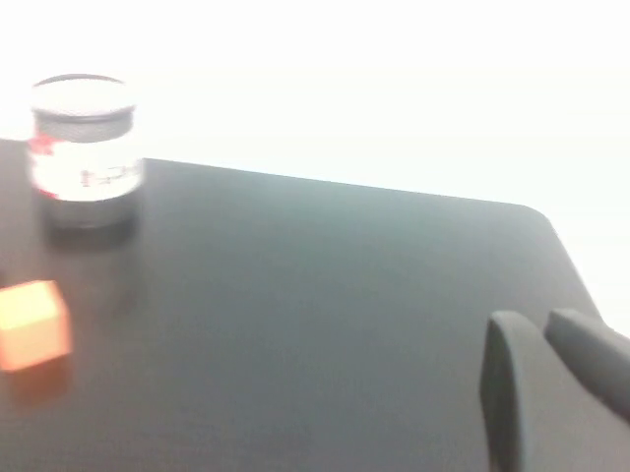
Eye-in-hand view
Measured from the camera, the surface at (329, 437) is 33 cm away.
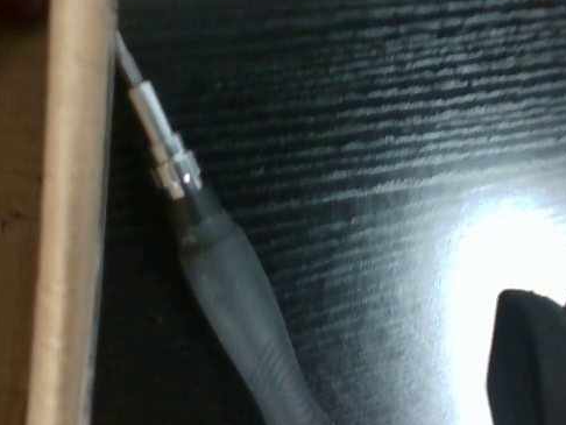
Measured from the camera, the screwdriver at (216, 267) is 21 cm away.
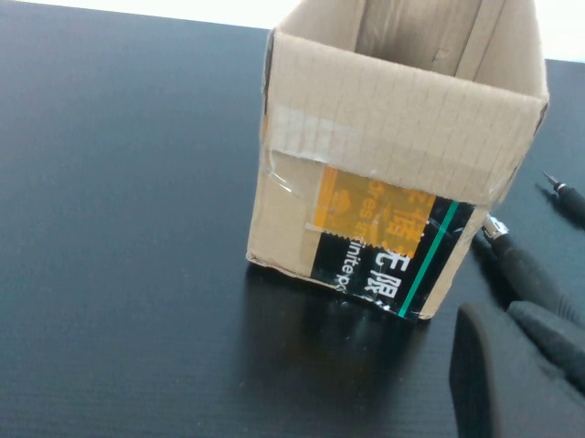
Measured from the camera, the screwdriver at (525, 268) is 30 cm away.
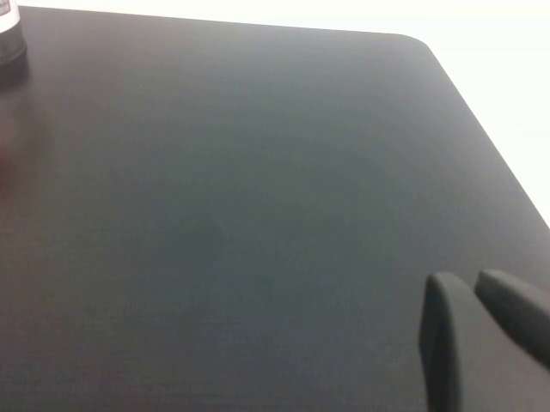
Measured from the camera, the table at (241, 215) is 30 cm away.
